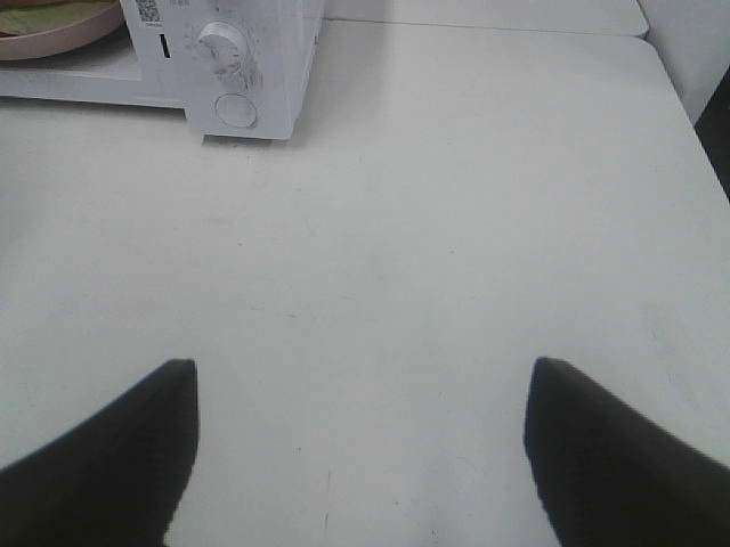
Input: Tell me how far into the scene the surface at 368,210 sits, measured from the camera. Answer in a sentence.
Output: The surface at 368,210 sits about 487 mm away.
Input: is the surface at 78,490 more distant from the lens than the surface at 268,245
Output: Nope
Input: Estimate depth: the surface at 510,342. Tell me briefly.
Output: Around 409 mm.
